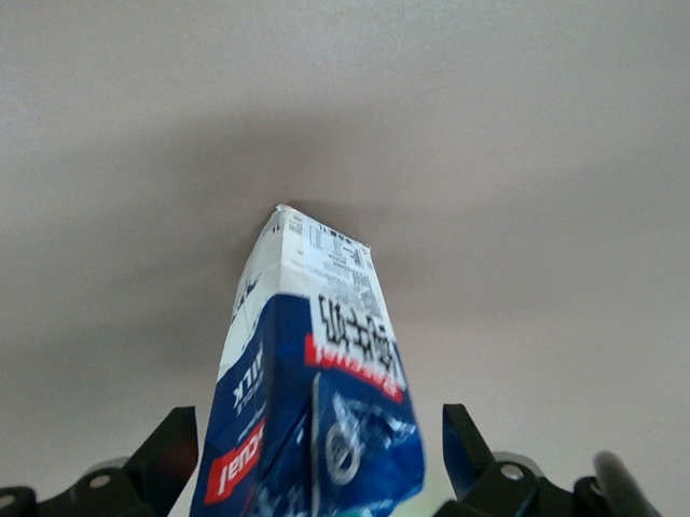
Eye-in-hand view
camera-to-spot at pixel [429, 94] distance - 26.7 centimetres
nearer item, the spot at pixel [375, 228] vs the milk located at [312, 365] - the milk located at [312, 365]
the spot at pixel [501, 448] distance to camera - 42.0 centimetres
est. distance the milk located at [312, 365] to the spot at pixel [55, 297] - 27.3 centimetres
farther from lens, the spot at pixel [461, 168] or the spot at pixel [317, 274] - the spot at pixel [461, 168]
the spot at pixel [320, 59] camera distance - 25.4 centimetres
